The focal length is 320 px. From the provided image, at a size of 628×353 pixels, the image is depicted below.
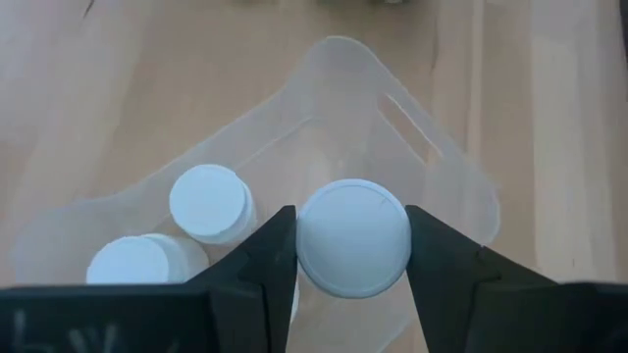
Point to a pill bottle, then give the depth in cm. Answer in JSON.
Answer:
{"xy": [354, 236], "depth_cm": 9.7}

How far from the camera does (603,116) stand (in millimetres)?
284

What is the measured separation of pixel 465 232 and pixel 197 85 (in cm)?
23.4

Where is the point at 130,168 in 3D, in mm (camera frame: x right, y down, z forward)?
(-129, -6, 223)

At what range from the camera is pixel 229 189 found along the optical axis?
0.157 metres

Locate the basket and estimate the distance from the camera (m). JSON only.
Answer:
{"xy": [431, 147], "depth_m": 0.256}

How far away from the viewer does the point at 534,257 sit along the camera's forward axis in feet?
0.796

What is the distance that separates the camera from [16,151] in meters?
0.217

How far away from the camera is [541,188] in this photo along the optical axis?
10.17 inches

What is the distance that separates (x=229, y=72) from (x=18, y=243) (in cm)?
18.2

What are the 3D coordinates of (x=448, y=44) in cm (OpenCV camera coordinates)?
(12.1, -11.8, 28.4)

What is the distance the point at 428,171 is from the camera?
25.1cm

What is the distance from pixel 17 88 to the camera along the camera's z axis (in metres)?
0.228

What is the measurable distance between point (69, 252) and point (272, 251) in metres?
0.201

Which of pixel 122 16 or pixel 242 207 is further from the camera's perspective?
pixel 122 16

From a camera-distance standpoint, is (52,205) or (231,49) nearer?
(52,205)

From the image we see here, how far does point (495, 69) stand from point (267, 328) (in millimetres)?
305

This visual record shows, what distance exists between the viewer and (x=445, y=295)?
7.1 cm

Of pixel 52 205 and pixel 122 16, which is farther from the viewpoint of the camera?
pixel 122 16
